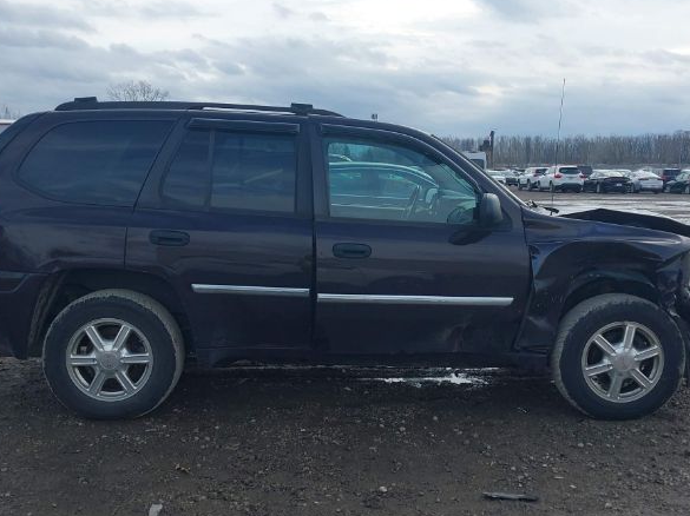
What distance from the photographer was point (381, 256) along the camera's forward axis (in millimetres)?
5032

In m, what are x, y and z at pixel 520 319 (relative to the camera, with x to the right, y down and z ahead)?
(1.08, 0.38, 5.17)

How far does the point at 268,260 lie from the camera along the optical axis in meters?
5.02

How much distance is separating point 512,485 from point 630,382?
138 cm

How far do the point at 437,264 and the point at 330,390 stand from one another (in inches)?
50.1

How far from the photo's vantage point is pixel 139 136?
5.27 m

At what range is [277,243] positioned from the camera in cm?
503

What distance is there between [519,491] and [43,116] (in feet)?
11.9

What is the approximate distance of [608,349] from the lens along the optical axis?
16.9ft

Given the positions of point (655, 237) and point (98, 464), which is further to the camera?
point (655, 237)

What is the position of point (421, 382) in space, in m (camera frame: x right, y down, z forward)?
(0.54, 0.88, 5.96)

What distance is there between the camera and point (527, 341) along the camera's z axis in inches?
205

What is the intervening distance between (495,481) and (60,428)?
2.57 meters

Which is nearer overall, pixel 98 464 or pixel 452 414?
pixel 98 464

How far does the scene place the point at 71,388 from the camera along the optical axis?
505 cm

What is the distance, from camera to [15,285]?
508 centimetres

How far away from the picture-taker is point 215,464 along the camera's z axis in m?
4.49

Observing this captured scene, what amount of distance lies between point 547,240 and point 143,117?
2620mm

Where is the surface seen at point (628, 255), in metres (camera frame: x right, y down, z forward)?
(1.76, -0.02, 5.23)

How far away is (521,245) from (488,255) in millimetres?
220
